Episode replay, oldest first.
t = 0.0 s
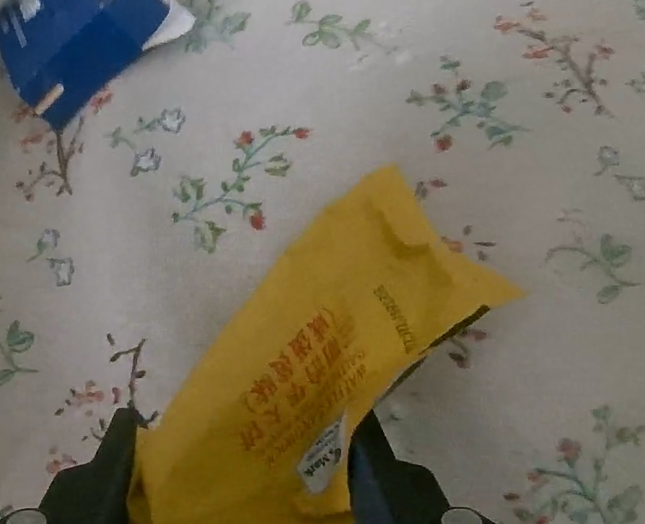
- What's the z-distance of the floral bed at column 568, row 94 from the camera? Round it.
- Looks like 18 cm.
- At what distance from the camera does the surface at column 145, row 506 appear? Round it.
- The camera is 8 cm from the surface at column 145, row 506.
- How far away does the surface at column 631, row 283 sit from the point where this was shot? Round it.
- Roughly 16 cm.
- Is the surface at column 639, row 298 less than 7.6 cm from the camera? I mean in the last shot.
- nope
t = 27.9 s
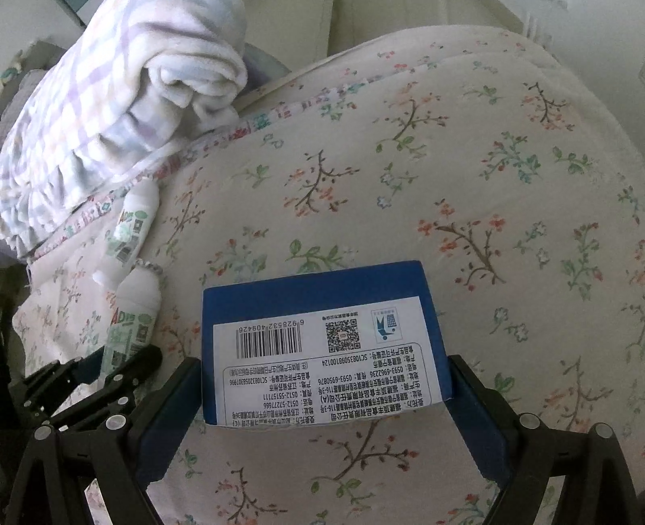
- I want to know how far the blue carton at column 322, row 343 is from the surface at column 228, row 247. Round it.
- approx 13 cm
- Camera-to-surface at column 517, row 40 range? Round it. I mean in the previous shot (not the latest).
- Roughly 19 cm.
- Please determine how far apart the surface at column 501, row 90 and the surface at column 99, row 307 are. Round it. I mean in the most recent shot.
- About 45 cm, straight-line.
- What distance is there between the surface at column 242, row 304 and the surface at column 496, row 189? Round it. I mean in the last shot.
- roughly 16 cm
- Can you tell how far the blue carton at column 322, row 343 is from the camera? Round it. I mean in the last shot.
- The blue carton at column 322, row 343 sits about 10 cm away.
